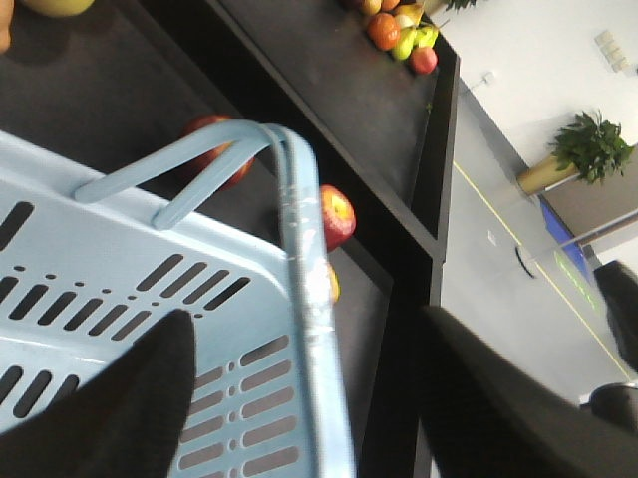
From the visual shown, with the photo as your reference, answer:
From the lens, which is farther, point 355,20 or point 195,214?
point 355,20

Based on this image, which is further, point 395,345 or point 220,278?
point 395,345

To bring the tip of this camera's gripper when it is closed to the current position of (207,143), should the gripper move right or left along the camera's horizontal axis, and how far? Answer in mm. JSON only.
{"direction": "left", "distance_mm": 42}

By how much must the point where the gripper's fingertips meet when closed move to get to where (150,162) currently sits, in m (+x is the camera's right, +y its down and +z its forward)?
(-0.069, -0.055, 0.094)

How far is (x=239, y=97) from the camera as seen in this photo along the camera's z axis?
2.065 feet

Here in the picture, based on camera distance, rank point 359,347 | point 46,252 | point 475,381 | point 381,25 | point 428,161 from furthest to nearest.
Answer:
1. point 381,25
2. point 428,161
3. point 359,347
4. point 46,252
5. point 475,381

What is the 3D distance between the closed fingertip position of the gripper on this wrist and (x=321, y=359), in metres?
0.049

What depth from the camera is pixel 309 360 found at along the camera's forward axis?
6.47 inches

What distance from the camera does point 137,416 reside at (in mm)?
81

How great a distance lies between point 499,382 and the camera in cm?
8.3

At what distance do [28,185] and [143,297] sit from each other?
104mm

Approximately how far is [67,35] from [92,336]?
337 mm

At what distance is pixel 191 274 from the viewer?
0.943ft

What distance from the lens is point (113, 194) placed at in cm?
23.3

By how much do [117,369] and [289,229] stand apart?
89mm

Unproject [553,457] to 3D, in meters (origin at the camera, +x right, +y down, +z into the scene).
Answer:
(0.034, 0.033, 0.070)

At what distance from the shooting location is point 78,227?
24.2 cm

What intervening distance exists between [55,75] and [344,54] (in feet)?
2.335

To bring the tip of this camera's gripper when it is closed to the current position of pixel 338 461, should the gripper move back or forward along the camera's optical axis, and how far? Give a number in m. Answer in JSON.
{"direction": "forward", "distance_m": 0.042}

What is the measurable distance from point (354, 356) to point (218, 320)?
32.1 cm

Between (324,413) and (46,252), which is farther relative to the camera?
(46,252)

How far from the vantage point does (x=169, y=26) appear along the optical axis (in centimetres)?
59.9

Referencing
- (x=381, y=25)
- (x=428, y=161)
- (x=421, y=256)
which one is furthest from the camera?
(x=381, y=25)

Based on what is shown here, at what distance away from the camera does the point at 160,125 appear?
537 millimetres

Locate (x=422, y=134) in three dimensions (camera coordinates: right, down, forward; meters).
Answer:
(0.268, -0.203, 1.161)

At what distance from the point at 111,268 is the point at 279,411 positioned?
126 millimetres

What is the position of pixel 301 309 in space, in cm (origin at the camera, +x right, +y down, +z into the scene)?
(-0.2, 2.9, 15.9)
